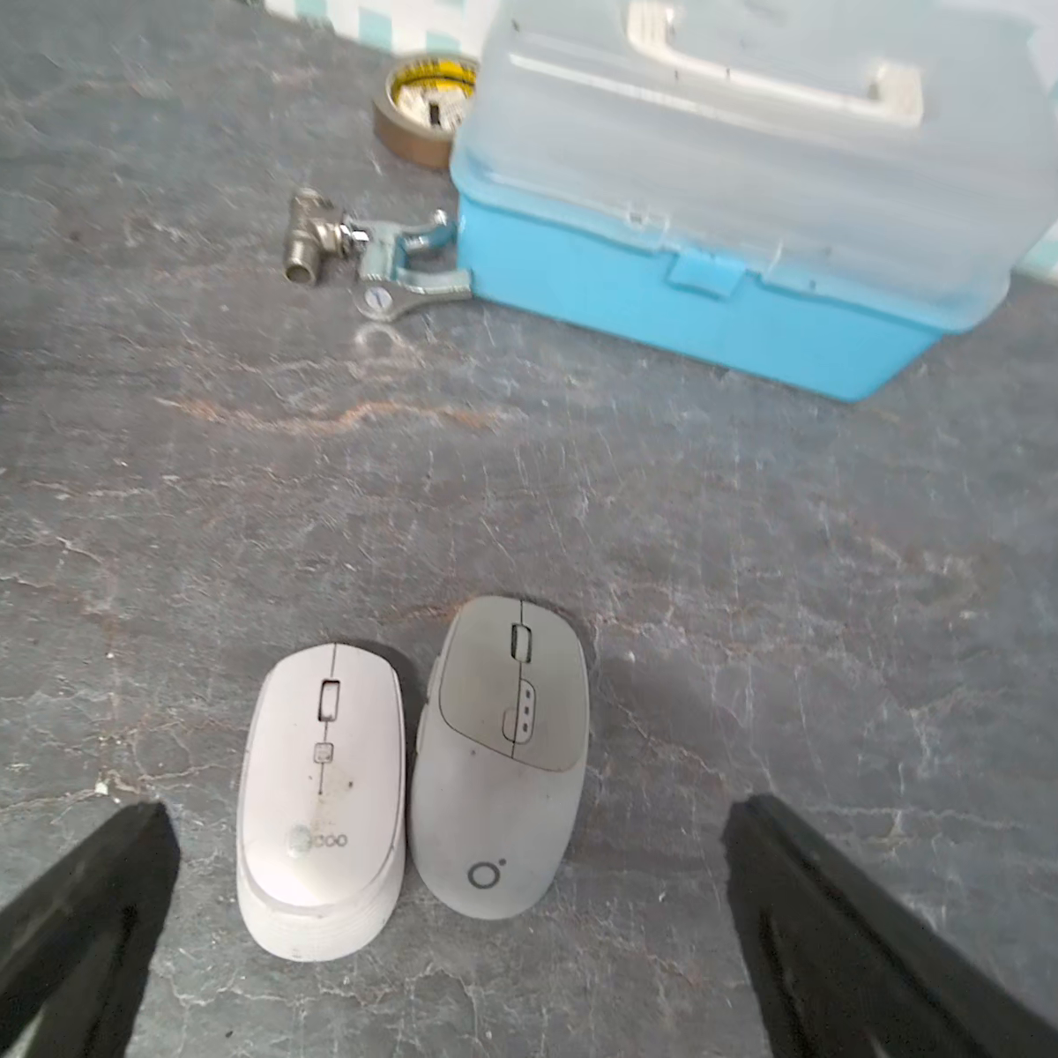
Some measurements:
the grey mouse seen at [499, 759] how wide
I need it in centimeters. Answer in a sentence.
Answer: For the grey mouse seen at [499, 759], the width is 6.2 cm.
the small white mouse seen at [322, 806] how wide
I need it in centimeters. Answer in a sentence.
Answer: For the small white mouse seen at [322, 806], the width is 5.8 cm.
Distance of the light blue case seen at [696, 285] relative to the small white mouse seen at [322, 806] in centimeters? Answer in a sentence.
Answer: The distance of the small white mouse seen at [322, 806] from the light blue case is about 28.5 cm.
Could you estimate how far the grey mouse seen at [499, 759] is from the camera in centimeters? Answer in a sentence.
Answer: The estimated depth of the grey mouse seen at [499, 759] from the camera is 20.7 cm.
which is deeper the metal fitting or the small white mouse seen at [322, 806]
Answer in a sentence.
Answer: Between the small white mouse seen at [322, 806] and the metal fitting, the one that lies farther from the camera is the metal fitting.
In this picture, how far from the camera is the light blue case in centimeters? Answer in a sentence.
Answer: The camera sees the light blue case at a depth of 30.5 cm.
